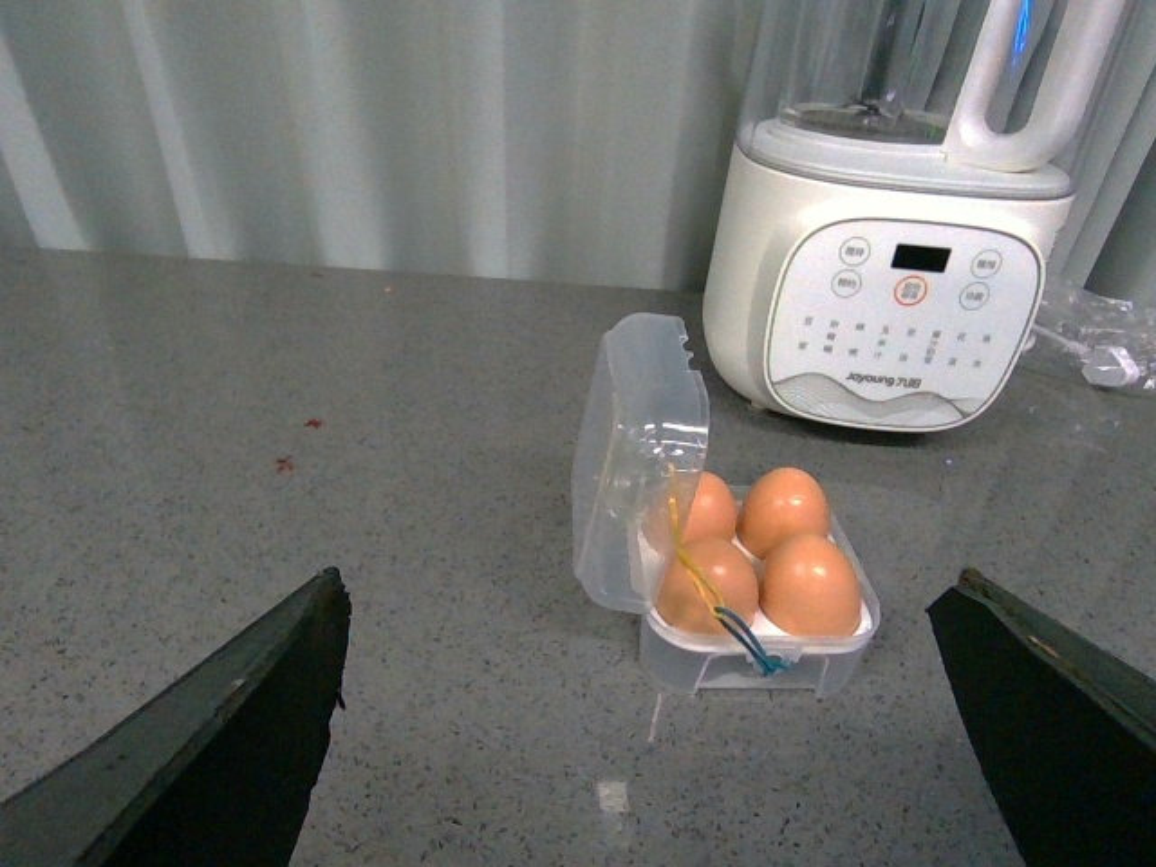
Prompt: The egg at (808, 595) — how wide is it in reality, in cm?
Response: 3.8 centimeters

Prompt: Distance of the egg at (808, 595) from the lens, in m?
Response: 0.283 meters

